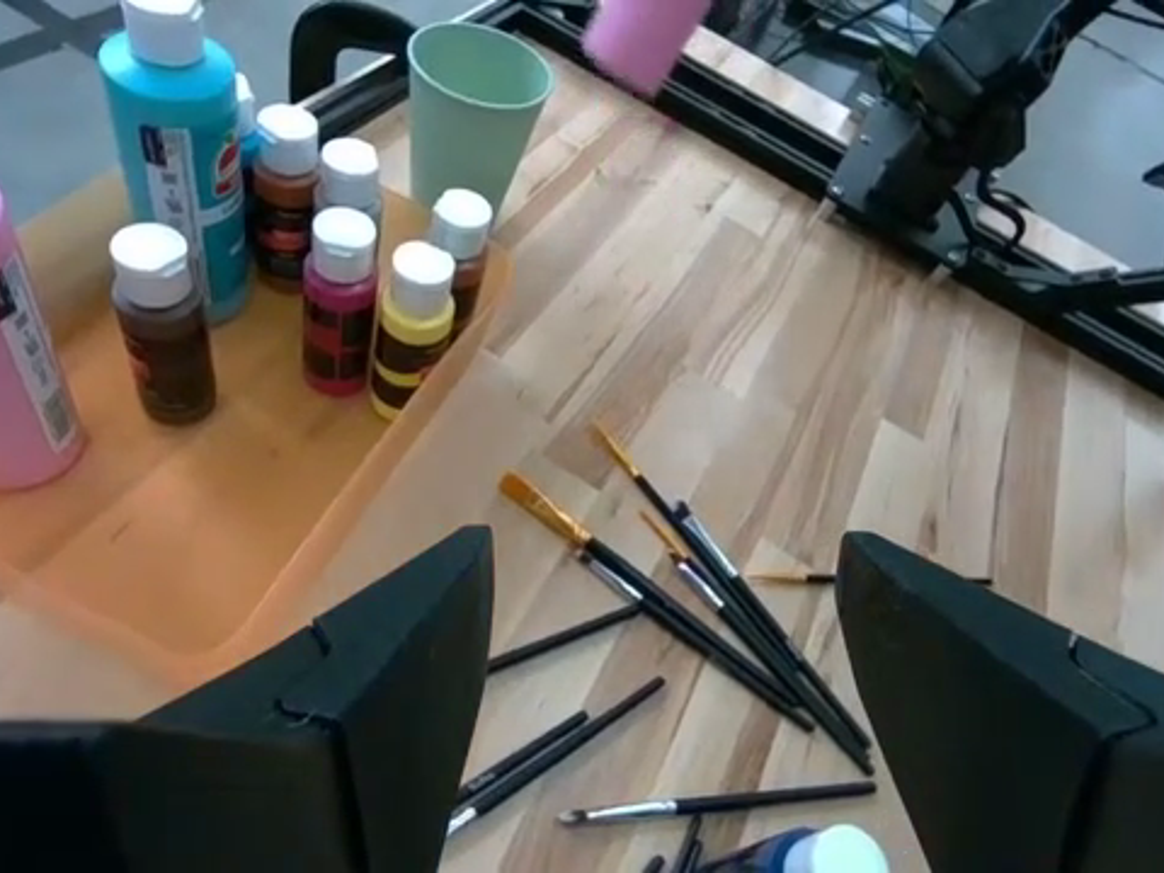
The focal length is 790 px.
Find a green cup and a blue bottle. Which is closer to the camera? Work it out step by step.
Green cup: pixel (474, 134), depth ≈ 43.3 cm
Blue bottle: pixel (166, 64), depth ≈ 30.2 cm
Compare the depths: 30.2 < 43.3
Closer to the camera: blue bottle
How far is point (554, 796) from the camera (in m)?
0.33
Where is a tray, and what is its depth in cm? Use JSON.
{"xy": [175, 537], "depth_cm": 34.2}
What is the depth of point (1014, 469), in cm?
53.9
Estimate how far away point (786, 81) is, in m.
0.78
